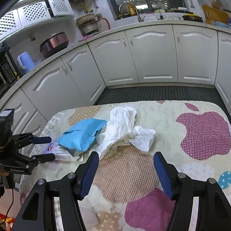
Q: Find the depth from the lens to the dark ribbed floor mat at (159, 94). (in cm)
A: 107.1
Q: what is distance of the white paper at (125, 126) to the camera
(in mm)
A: 192
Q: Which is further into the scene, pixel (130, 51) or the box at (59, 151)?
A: pixel (130, 51)
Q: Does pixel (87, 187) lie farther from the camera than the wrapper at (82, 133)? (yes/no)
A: no
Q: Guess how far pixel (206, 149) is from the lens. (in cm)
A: 13.3
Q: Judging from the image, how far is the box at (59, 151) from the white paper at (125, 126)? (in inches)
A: 6.3
